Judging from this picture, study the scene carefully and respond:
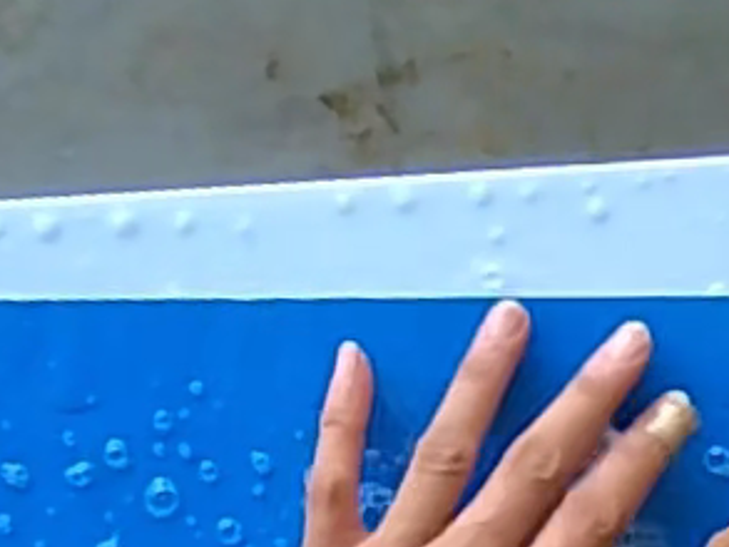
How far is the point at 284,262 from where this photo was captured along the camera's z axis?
445 millimetres

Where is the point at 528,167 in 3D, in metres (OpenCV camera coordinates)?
(0.052, -0.034, 0.444)

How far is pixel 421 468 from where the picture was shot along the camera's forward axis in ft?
1.37

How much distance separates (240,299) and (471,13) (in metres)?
0.12

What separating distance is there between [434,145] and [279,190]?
0.05 metres

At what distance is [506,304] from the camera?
0.43 meters

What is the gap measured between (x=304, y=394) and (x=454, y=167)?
86 mm

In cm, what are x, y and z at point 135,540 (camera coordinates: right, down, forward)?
(-7.4, 8.7, 45.5)

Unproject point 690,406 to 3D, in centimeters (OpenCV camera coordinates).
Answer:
(10.1, 4.1, 42.5)

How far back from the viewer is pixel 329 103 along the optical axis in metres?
0.45

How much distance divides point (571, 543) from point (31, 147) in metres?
0.21

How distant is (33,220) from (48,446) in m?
0.07

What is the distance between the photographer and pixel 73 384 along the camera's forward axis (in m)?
0.45

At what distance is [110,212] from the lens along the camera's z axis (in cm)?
45.1

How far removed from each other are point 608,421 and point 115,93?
188mm

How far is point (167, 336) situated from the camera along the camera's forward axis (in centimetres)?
45.1

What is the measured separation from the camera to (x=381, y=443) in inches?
17.34

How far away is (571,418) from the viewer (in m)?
0.42
